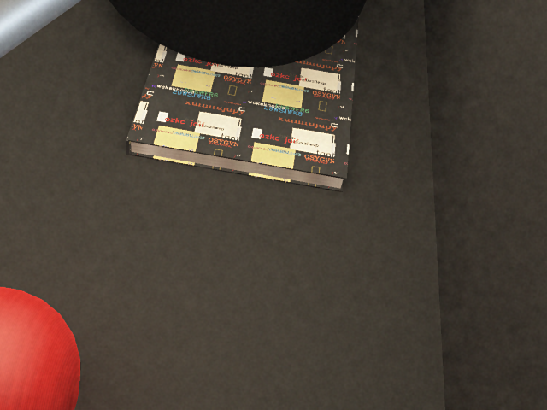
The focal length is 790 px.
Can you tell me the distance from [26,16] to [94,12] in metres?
0.232

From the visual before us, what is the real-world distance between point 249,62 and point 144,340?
0.202 metres

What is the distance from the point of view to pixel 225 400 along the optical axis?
0.367 meters

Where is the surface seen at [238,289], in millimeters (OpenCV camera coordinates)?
(-18, 44, 408)

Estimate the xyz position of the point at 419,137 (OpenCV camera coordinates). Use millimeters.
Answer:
(92, -42, 501)

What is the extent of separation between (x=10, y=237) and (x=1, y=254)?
12 mm

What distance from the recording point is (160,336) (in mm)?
384

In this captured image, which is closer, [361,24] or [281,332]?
[281,332]

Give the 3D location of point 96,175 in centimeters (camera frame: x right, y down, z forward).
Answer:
(-10.1, -1.7, 44.5)

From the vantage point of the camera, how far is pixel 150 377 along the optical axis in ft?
1.210

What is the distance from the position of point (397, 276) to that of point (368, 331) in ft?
0.134

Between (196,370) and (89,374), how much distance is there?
0.050 meters

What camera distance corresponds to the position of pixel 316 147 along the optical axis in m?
0.465

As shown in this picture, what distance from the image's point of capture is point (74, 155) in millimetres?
453

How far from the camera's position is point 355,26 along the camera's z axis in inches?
21.54

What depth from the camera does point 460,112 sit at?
0.440 meters

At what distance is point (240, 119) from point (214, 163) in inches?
1.34

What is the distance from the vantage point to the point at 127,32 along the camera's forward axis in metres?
0.531

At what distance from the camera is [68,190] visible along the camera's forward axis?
1.428 feet
